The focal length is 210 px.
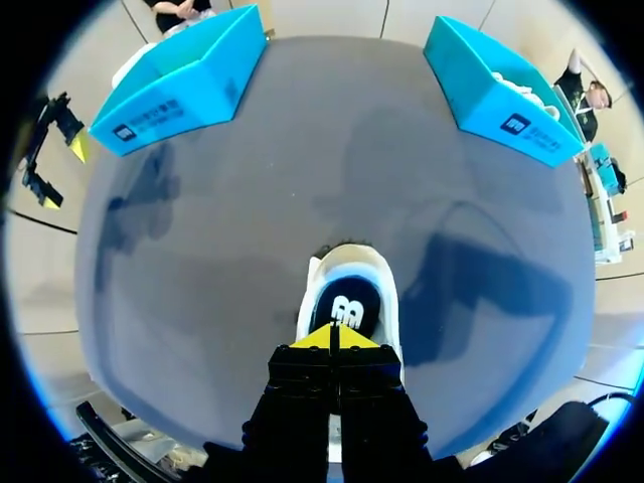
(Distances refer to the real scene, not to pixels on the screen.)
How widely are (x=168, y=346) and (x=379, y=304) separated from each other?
33.6 cm

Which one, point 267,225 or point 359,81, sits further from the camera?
point 359,81

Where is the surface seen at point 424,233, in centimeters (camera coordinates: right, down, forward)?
(12.0, -1.9, 27.1)

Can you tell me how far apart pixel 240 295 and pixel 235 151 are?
0.217 m

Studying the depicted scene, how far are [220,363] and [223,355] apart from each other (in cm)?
1.6

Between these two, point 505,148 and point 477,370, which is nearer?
point 477,370

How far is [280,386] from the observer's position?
6.5 centimetres

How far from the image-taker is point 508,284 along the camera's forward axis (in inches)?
10.41

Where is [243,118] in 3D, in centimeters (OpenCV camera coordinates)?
(-16.0, -22.3, 29.0)

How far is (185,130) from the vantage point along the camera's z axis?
0.283 metres

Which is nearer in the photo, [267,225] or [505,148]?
[267,225]

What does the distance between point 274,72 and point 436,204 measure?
400 mm

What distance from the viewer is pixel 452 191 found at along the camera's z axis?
0.922ft

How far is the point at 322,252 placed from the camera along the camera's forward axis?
0.264m

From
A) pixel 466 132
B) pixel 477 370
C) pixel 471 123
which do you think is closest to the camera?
pixel 477 370

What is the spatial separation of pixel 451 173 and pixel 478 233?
0.104m

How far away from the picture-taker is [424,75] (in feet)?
1.048

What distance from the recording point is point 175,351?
9.26 inches

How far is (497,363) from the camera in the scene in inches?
9.66

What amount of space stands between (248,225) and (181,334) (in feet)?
0.664

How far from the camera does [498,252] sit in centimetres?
27.1

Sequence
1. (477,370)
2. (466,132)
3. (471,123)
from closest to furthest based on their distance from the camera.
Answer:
(477,370) < (471,123) < (466,132)

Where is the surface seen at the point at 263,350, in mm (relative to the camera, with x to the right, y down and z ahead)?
(-96, 136, 244)
